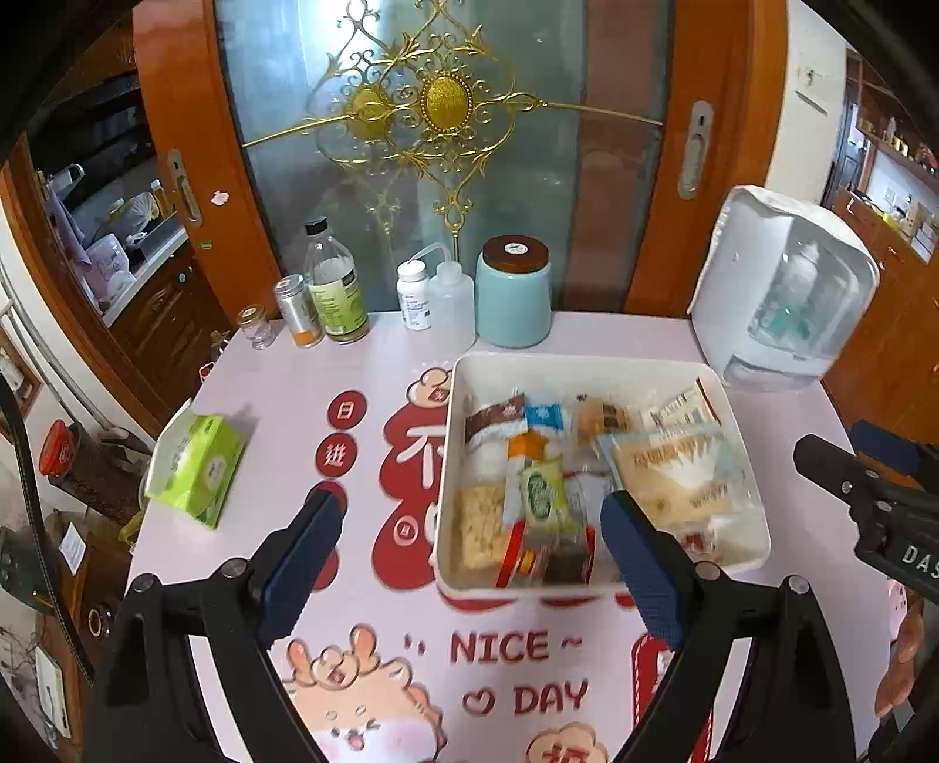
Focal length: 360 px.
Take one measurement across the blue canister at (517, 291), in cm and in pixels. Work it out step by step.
True size ≈ 10.2 cm
Endpoints: (475, 291), (551, 291)
Size in pixels = 551 - 475 = 76 px
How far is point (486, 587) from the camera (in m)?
0.304
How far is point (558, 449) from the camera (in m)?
0.354
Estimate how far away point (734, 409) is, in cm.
42.7
